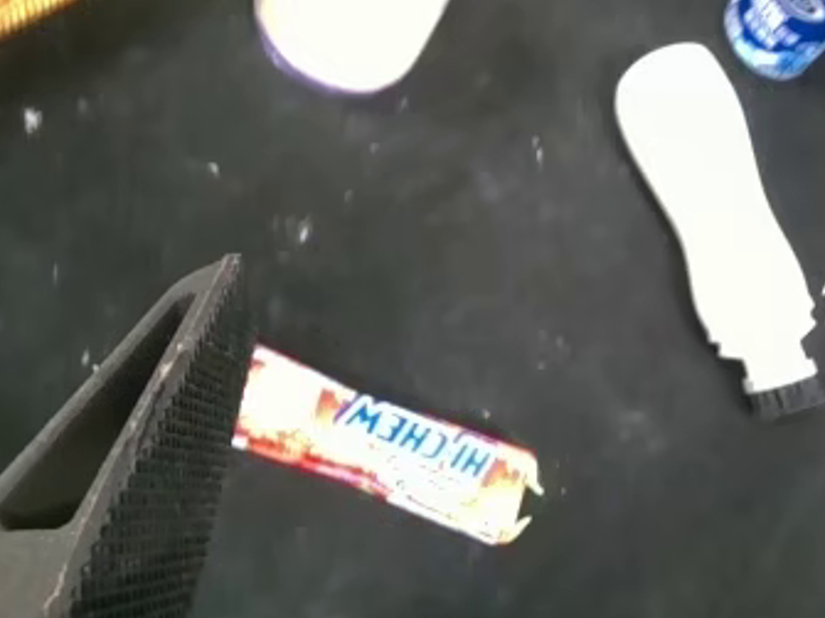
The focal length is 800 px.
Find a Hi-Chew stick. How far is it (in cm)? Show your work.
Pixel: (387, 444)
Edge pixels: (371, 492), (403, 410)
Apparent span = √((403 − 371)² + (492 − 410)²) = 88 px
True span ≈ 2.7 cm
Depth = focal length × true span / apparent span = 800 × 2.7 / 88 = 24.5 cm
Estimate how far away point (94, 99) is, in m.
0.257
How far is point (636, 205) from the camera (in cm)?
32.3
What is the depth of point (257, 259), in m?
0.260
